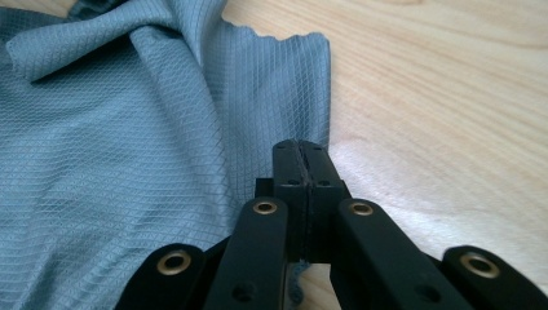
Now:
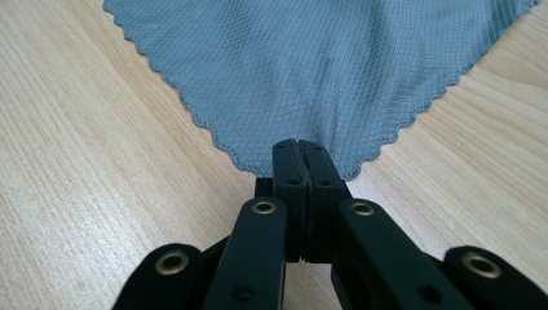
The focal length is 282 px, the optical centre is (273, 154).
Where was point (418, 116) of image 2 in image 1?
out of view
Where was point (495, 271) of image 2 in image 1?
on the gripper
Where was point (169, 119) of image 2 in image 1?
out of view
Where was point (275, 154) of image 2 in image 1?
on the gripper
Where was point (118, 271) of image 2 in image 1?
out of view
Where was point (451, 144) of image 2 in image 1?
out of view
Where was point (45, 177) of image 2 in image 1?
out of view
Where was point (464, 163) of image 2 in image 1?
out of view
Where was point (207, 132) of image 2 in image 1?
out of view
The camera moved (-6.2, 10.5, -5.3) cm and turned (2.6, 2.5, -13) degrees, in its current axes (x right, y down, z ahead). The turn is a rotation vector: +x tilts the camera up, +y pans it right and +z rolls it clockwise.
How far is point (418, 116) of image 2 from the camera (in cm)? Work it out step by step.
Match in image 1: out of view, so can't triangulate
Depth ~ 13.3 cm
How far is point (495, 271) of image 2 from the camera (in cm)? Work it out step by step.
Match in image 1: it moves with the camera, so can't triangulate
Depth ~ 5.3 cm
